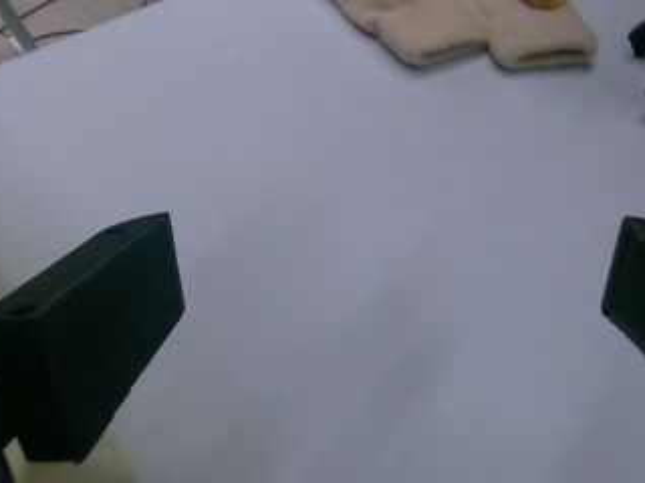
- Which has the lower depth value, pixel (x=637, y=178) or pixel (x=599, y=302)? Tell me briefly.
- Pixel (x=599, y=302) is closer.
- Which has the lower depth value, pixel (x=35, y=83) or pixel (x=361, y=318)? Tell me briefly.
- Pixel (x=361, y=318) is closer.
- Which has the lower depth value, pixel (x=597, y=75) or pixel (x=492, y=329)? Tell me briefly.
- Pixel (x=492, y=329) is closer.
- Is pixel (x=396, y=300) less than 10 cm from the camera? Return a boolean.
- false
